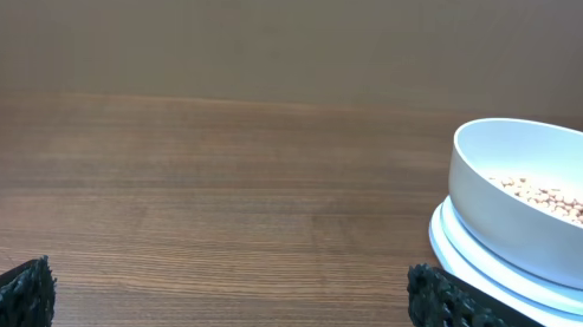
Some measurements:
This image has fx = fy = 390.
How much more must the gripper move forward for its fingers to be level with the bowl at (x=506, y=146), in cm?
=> I'd say 25.6 cm.
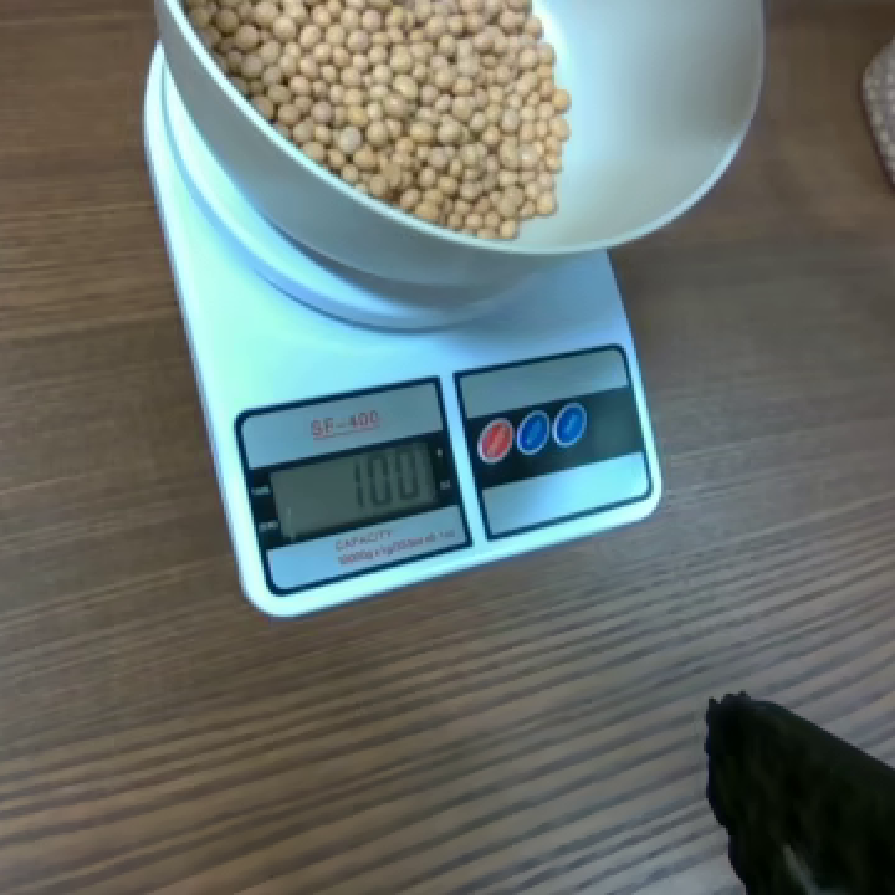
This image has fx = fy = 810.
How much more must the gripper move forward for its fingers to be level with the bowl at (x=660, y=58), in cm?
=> I'd say 20.0 cm.
